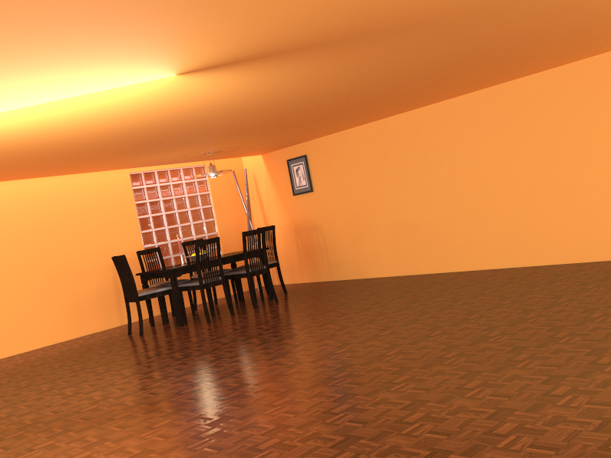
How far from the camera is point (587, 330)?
3.54 m

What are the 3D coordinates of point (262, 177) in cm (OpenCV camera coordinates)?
(-56, -67, 893)

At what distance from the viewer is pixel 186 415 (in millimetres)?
3429

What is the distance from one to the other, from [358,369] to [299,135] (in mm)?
4147

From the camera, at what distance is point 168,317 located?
25.5 feet

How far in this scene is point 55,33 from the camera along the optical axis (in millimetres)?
2569

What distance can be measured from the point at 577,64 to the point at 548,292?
2.10 metres

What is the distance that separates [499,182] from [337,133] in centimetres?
217

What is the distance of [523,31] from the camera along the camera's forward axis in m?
4.03

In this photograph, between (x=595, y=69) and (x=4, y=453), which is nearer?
(x=4, y=453)

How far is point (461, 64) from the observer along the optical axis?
4.77m

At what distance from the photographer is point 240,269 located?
717 cm

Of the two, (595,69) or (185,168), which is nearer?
(595,69)

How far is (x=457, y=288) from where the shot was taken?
19.1 ft

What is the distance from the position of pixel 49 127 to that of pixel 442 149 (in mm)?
3838

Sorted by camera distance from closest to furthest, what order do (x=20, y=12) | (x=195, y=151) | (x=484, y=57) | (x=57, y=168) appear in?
(x=20, y=12), (x=484, y=57), (x=57, y=168), (x=195, y=151)

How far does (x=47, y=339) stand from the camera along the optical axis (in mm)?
7263

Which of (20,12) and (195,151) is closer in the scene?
(20,12)

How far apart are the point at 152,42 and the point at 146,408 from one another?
196 cm

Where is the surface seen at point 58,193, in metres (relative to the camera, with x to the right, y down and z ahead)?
(-2.67, -0.38, 7.50)

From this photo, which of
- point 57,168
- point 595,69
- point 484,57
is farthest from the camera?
point 57,168

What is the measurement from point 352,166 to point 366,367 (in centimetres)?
431

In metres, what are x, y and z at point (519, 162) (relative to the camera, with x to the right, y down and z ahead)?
(1.97, -0.61, 6.18)
